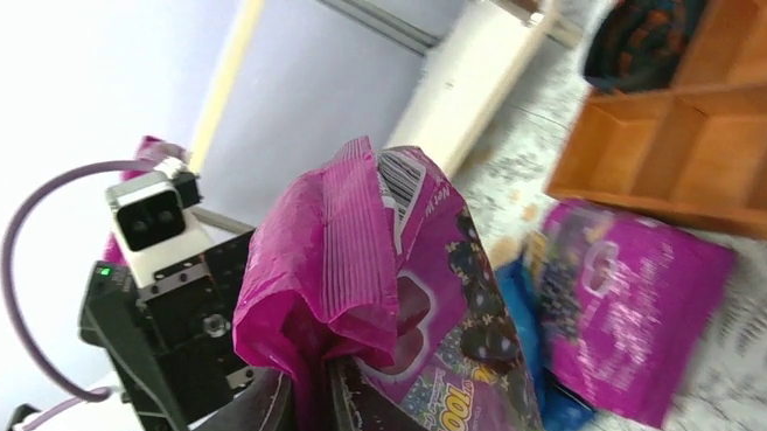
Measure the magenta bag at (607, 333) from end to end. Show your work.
True size ≈ 13.1 cm
Endpoints: (585, 397), (647, 219)
Size in the image = √((647 - 585)² + (397 - 219)²) = 188 px
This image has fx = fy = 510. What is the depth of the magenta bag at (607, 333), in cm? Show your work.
Distance = focal length × true size / size in the image = 510 × 13.1 / 188 = 35.5 cm
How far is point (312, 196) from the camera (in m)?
0.150
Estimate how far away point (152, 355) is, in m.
0.298
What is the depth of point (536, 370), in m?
0.402
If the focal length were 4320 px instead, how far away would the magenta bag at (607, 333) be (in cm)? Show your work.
Distance = focal length × true size / size in the image = 4320 × 13.1 / 188 = 301.0 cm
